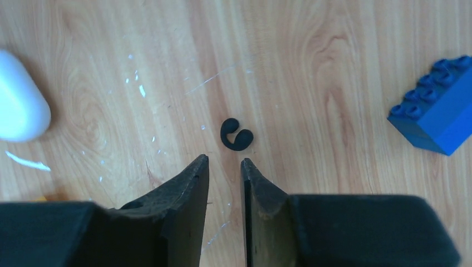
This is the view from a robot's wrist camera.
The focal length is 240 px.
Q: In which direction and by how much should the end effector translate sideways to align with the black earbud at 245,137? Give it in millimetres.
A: right 15
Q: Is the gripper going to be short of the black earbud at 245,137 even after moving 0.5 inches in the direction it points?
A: yep
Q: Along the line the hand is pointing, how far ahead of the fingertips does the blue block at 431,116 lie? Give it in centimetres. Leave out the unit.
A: 3.5
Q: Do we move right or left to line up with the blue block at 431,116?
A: right
